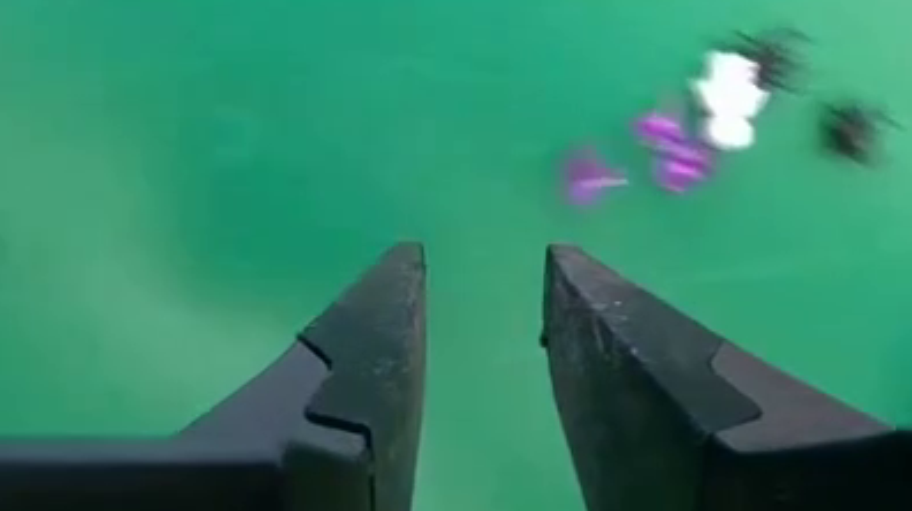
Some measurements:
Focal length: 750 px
Tell me whether the small translucent purple witch-hat trinket located at (590, 176) sits left of the fingers. (yes/no)

no

How far forward must the end effector still travel before its fingertips come level with the small translucent purple witch-hat trinket located at (590, 176), in inches? Leave out the unit.

6.5

